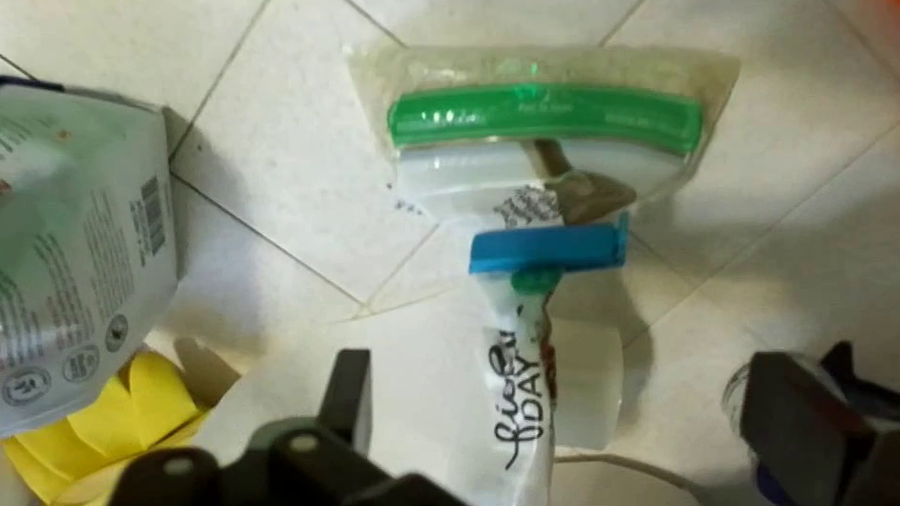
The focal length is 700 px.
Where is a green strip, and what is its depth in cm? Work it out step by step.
Location: (510, 112)
Opposite edges: (388, 112), (702, 122)
Apparent span = sqrt((702 - 388)**2 + (122 - 112)**2) = 314 px
True span ~ 11.2 cm
Depth = focal length * true span / apparent span = 700 * 11.2 / 314 = 25.0 cm
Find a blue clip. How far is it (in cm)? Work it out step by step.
Location: (582, 246)
Opposite edges: (471, 260), (626, 239)
Apparent span = sqrt((626 - 471)**2 + (260 - 239)**2) = 156 px
True span ~ 5.4 cm
Depth = focal length * true span / apparent span = 700 * 5.4 / 156 = 24.2 cm
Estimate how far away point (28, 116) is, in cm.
24.7
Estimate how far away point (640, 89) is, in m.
0.242
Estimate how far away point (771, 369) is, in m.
0.148
